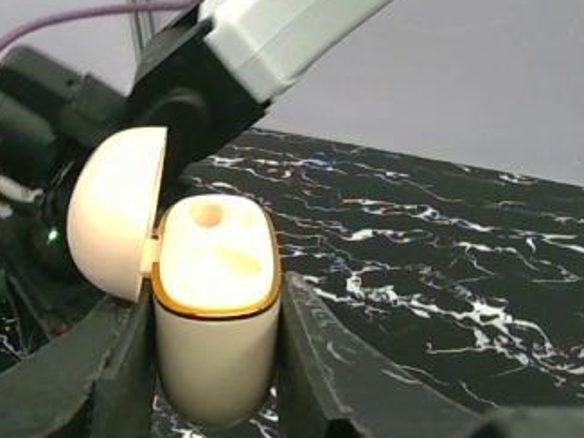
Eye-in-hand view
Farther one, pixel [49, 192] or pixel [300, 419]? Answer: pixel [49, 192]
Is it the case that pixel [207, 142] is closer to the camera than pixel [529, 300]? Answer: Yes
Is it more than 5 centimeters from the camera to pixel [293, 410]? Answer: Yes
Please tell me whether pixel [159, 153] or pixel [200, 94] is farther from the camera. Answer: pixel [200, 94]
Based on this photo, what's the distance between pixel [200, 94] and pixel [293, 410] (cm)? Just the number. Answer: 27.1
